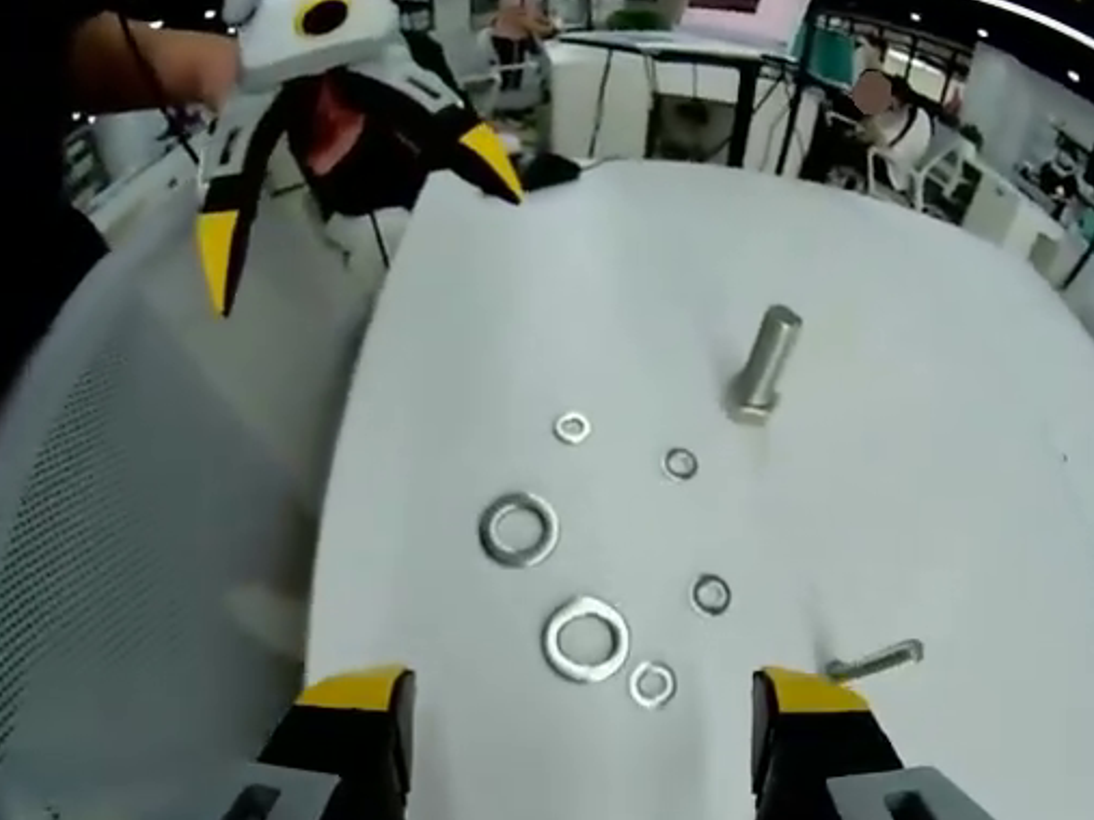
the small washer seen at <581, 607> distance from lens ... 18.4 cm.
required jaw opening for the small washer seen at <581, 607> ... 3.4 cm.
